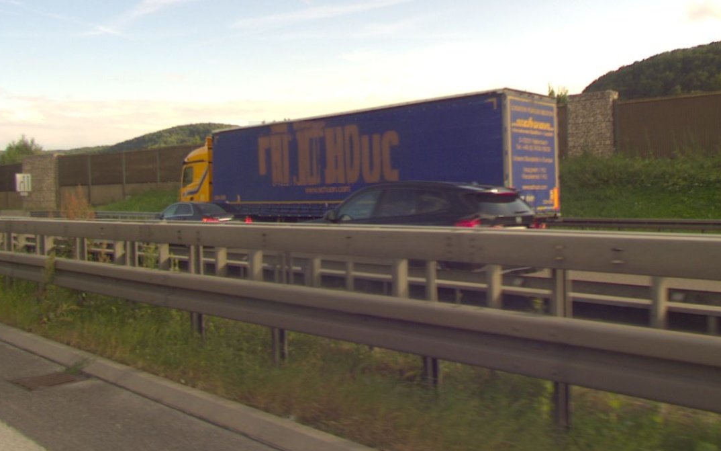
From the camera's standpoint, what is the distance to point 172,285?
12.2 metres

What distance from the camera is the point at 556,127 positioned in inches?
604

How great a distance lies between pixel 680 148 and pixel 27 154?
2866 inches

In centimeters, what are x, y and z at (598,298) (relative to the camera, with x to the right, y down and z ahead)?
(185, 55, 508)

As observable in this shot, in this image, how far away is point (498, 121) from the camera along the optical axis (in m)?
16.5

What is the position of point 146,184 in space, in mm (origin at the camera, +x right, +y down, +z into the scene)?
(-17774, -3397, 57657)

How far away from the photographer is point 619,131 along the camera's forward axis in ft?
55.3

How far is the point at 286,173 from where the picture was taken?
22.8 meters

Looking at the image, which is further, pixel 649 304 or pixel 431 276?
pixel 431 276

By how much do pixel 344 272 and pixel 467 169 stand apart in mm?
10750

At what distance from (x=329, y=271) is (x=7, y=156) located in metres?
83.5

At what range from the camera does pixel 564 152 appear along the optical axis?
50.0 ft

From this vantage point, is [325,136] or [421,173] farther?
[325,136]

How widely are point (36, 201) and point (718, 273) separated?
7225cm

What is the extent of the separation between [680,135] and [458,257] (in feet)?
86.6

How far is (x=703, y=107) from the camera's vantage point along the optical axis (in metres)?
26.1

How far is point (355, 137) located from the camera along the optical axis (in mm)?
20335

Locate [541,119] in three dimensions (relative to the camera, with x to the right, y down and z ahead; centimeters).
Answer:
(435, -245, 1566)

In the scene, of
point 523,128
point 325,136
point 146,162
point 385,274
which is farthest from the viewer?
point 146,162

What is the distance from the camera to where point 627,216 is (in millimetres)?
6854

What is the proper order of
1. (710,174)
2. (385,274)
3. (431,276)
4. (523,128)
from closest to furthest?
(431,276)
(385,274)
(523,128)
(710,174)

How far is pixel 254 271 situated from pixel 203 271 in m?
1.11

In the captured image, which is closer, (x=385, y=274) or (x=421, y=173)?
(x=385, y=274)
